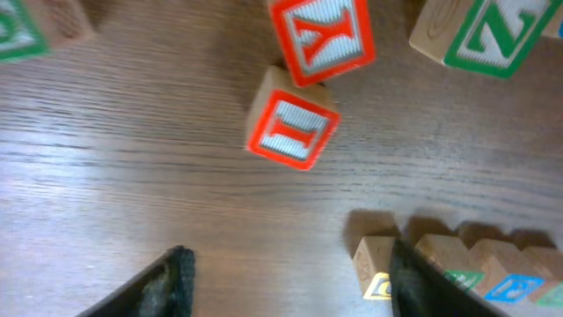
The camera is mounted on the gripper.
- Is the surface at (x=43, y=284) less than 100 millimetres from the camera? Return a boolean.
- false
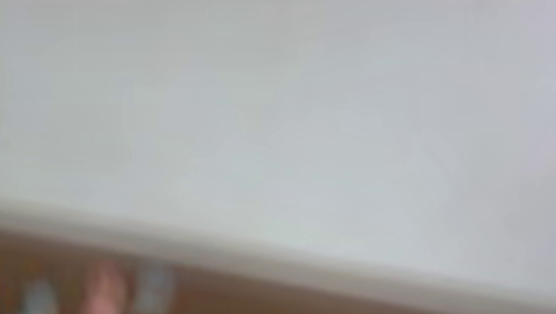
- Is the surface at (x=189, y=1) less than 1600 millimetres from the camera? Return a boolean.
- true
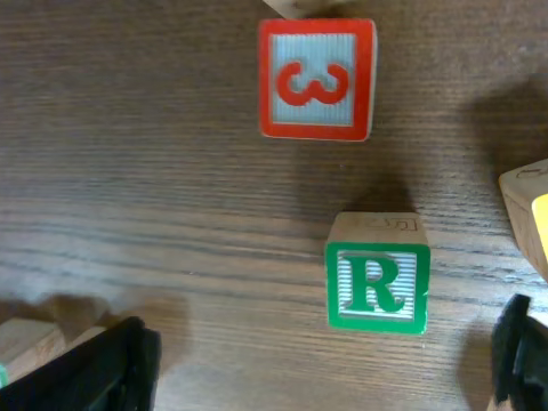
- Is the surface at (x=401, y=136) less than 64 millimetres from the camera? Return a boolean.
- false
